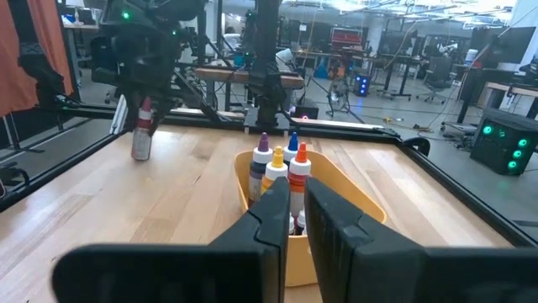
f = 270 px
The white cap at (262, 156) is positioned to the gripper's left.
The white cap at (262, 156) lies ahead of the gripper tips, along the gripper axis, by 23.9 cm.
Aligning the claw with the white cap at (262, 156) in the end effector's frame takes 1.9 cm to the left and 7.9 cm down.
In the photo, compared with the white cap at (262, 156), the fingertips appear lower.
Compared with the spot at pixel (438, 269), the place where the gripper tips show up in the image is higher.
